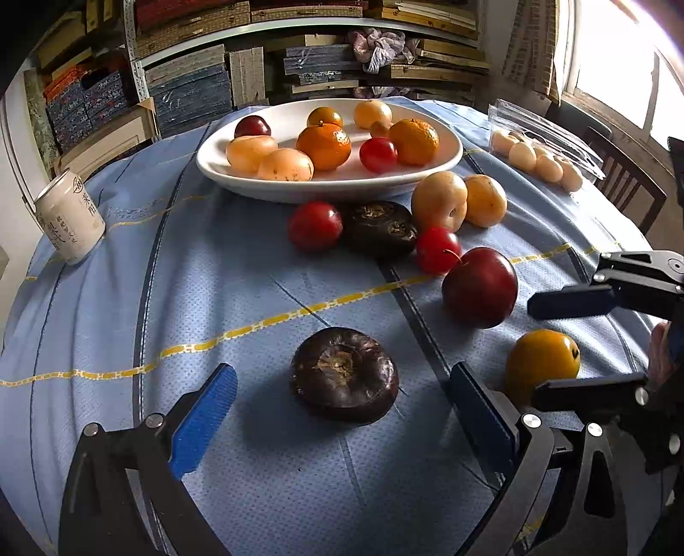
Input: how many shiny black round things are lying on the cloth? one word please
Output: two
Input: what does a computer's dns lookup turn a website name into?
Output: an ip address
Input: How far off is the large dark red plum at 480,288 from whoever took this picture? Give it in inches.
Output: Its depth is about 4.2 inches.
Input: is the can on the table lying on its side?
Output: no, it's upright
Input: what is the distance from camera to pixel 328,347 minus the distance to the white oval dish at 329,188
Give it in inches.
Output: Roughly -1.7 inches.
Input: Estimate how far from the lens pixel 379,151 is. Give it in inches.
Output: 7.4 inches or so.
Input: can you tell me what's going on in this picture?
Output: a robot gripper is reaching over a table with a blue cloth, where round fruit-like things in red, orange, tan and black sit on and around a white dish.
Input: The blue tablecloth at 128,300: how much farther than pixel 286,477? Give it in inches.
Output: About 2.1 inches further away.
